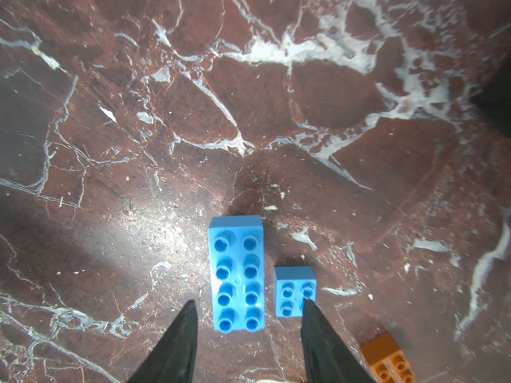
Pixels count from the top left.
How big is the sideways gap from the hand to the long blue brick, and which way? Compared with the fingertips, the long blue brick sits off to the side by 0.8 centimeters to the left.
